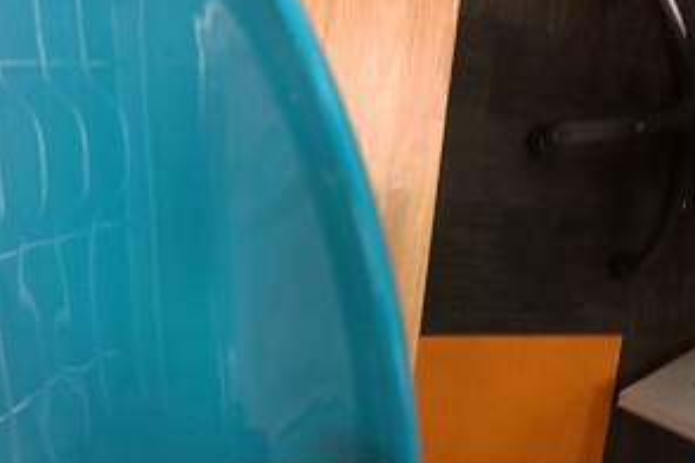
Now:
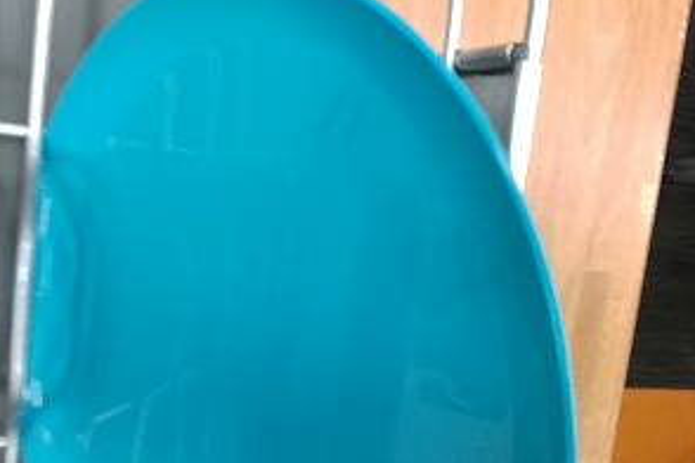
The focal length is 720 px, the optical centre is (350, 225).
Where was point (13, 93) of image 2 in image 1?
out of view
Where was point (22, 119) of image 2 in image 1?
out of view
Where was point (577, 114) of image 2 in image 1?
[373, 67]
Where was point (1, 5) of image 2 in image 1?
out of view
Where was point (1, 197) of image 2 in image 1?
out of view
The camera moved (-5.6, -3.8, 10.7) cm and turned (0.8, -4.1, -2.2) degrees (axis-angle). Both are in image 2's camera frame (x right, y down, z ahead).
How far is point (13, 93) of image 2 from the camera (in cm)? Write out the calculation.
Match in image 1: out of view, so can't triangulate
Depth ≈ 21.6 cm
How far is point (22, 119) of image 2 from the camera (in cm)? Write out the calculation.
Match in image 1: out of view, so can't triangulate
Depth ≈ 21.8 cm
